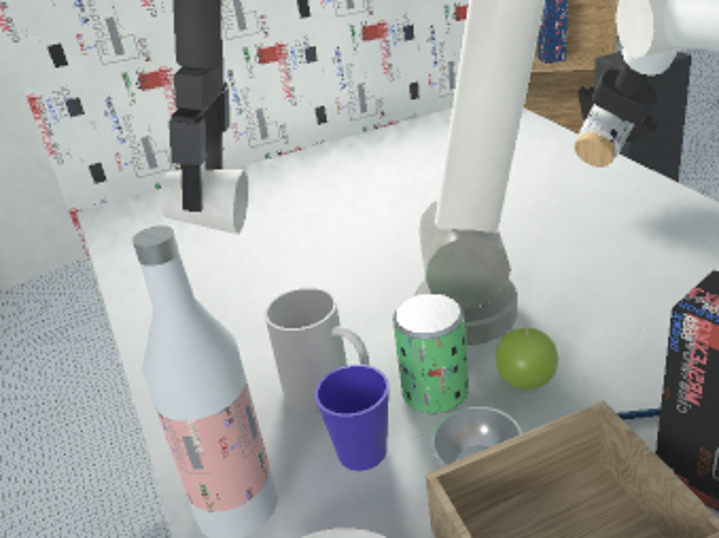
The mug seen at (x=308, y=344) lies at roughly 77 centimetres from the camera.
The z-distance from the camera to the bottle seen at (x=202, y=399) is 61 centimetres.
Out of point (x=200, y=428) and the can seen at (x=431, y=352), closest to the camera is point (x=200, y=428).
From the lens, point (x=599, y=435) is about 68 centimetres away.
